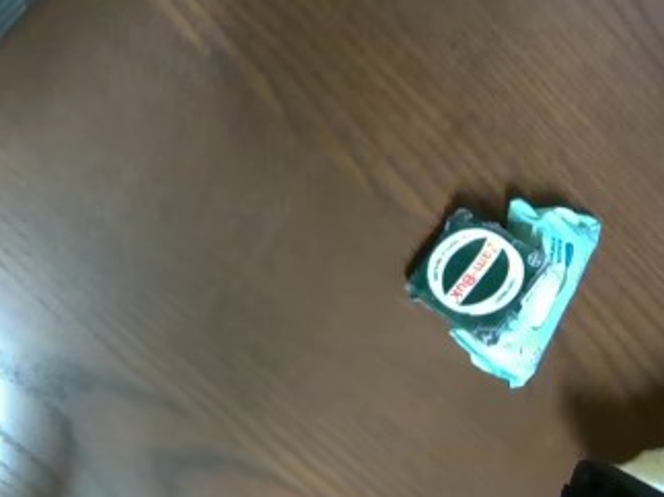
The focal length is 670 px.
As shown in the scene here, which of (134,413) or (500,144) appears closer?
(134,413)

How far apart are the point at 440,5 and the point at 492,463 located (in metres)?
0.312

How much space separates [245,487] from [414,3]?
1.080ft

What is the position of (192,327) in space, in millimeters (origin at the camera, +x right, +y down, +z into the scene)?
(-87, 49, 405)

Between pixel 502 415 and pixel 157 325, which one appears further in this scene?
pixel 502 415

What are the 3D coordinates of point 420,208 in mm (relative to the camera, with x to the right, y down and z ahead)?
(55, -26, 451)

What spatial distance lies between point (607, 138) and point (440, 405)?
8.60 inches

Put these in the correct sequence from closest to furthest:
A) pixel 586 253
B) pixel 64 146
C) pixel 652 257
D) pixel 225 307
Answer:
pixel 64 146 < pixel 225 307 < pixel 586 253 < pixel 652 257

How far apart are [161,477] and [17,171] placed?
20.7cm

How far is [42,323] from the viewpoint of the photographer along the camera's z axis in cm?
37.4

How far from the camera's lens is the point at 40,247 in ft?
1.219

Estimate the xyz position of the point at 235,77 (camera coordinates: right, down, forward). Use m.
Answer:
(-0.060, -0.104, 0.403)

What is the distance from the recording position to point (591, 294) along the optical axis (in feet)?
1.644

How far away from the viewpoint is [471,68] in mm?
456

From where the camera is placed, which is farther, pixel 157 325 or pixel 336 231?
pixel 336 231

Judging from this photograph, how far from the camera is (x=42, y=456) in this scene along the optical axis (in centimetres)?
38.0

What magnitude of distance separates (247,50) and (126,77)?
75mm

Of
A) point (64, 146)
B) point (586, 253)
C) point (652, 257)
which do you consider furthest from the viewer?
point (652, 257)

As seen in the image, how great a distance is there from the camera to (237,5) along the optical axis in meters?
0.401

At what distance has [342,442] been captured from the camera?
44.5cm

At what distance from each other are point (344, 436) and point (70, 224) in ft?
0.732

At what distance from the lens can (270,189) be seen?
1.363 ft

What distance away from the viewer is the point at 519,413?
0.489 meters
